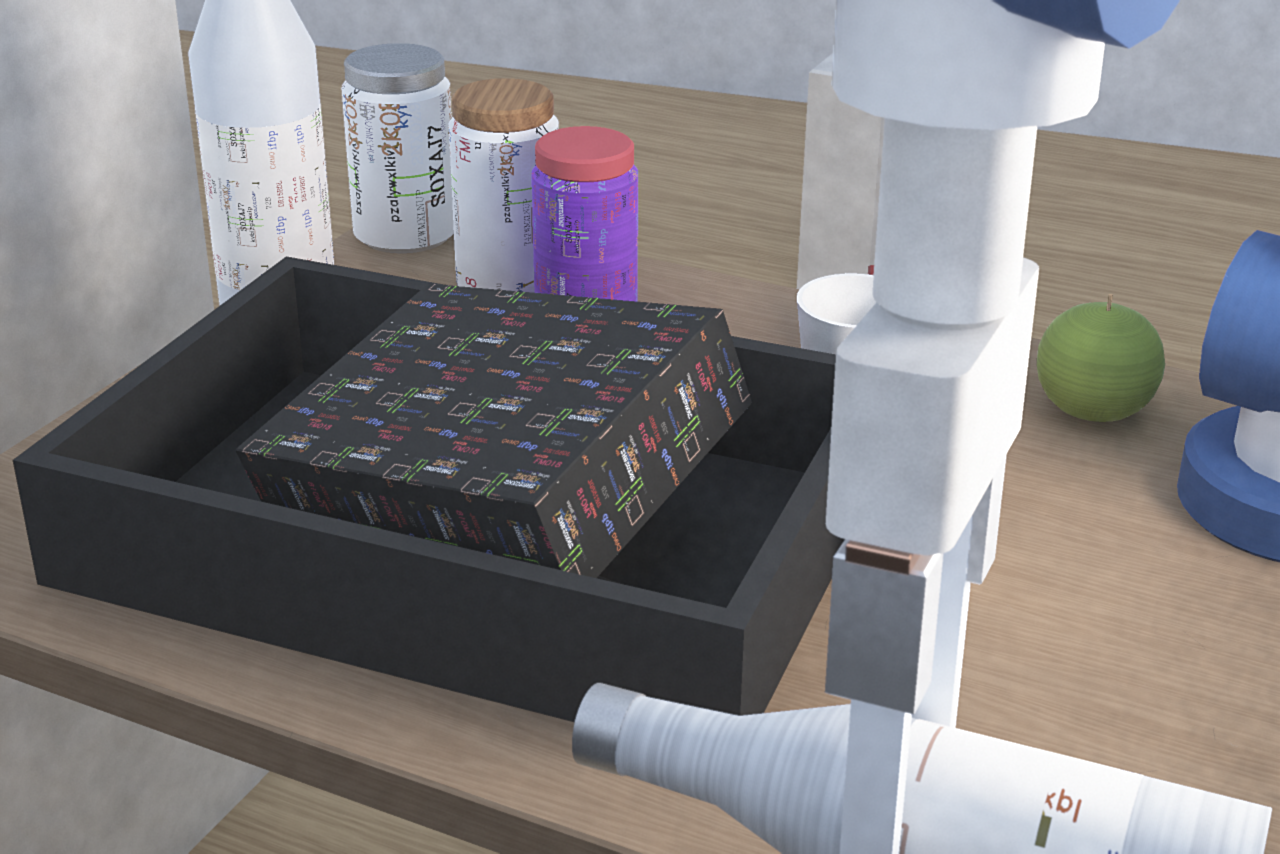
Query: the depth at the bottle at column 941, row 789? Report lengths in inches.
Result: Approx. 22.3 inches
Query: Can you tell me whether point column 336, row 214 or the box at column 508, row 422 is closer to the camera?
Result: The box at column 508, row 422
Query: Depth estimate for point column 453, row 589, please. Report lengths in inches.
Result: Approx. 31.8 inches
Query: quick q: point column 1241, row 259 farther from cam than point column 366, row 69? Write 1 for yes and 0 for no.
Result: 0
